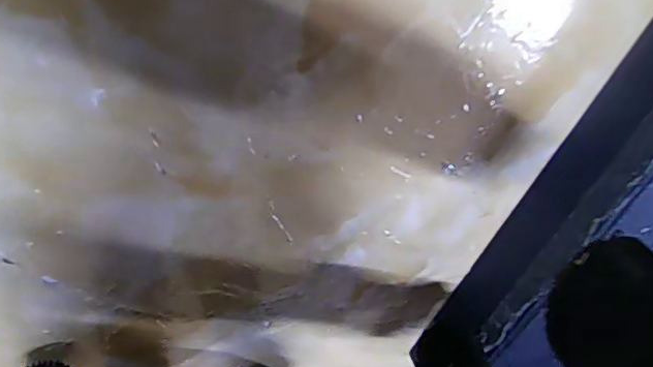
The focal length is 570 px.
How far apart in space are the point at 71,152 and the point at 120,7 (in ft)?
0.097

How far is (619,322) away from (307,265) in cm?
8.6

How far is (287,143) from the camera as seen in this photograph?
0.122 metres

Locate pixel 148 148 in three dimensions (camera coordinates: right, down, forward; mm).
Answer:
(-35, -7, 113)

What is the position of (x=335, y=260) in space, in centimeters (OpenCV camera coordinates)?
(0.2, 2.0, 14.8)

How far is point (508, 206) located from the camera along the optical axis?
6.15 inches

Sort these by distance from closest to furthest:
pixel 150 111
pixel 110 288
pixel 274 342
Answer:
pixel 150 111 → pixel 110 288 → pixel 274 342

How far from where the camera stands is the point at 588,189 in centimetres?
14.0

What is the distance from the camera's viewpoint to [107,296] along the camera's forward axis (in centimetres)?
13.3

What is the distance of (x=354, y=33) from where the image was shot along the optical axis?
0.368ft

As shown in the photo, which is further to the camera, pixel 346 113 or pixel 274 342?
pixel 274 342

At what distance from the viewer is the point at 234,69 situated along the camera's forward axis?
0.109 metres

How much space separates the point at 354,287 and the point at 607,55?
3.35 inches

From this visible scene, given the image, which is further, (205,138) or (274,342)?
(274,342)

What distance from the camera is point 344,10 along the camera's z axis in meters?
0.109

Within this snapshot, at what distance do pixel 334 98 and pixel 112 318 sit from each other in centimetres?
7.7

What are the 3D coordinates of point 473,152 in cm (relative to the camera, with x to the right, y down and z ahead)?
(3.6, -0.7, 14.0)

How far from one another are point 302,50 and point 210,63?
0.057 ft

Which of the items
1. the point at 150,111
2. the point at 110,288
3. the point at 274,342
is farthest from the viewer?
the point at 274,342

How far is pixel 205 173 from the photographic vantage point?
120 millimetres

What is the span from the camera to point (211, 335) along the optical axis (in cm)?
15.2

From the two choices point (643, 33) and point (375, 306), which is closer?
point (643, 33)

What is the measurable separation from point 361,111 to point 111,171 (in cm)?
5.3
